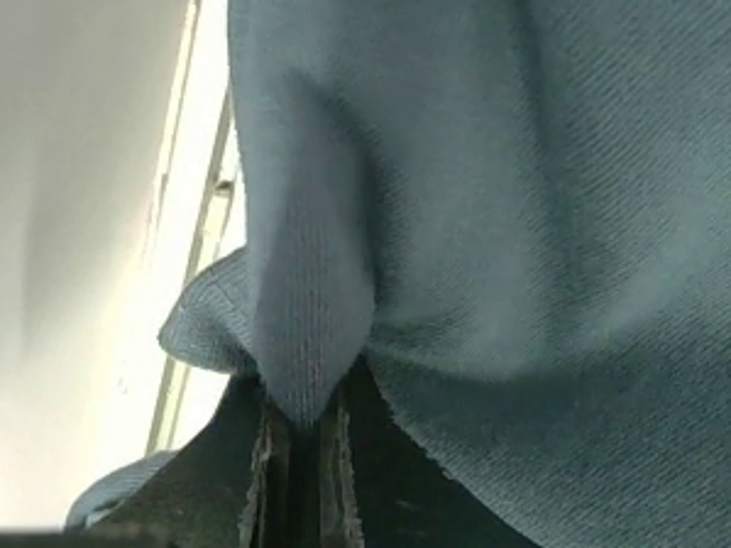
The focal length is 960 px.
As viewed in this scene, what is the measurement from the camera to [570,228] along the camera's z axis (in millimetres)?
133

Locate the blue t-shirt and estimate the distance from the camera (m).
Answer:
(697, 96), 0.122 m

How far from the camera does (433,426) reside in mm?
141

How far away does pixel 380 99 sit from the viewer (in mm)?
125

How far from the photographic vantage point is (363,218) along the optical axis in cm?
12.7

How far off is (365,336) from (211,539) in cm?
5.6

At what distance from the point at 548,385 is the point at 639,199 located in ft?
0.10

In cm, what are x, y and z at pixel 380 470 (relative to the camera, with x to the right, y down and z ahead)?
(0.1, 1.9, 9.3)

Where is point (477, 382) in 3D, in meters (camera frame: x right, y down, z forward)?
(0.016, 0.016, 0.142)

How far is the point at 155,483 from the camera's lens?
0.09m

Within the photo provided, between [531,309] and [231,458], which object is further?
[531,309]

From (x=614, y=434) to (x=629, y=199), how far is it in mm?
33

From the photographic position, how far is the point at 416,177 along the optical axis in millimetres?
130

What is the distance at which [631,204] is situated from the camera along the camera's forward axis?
0.13 metres

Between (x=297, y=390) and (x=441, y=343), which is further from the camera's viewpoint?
(x=441, y=343)

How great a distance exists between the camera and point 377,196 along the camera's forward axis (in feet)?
0.42
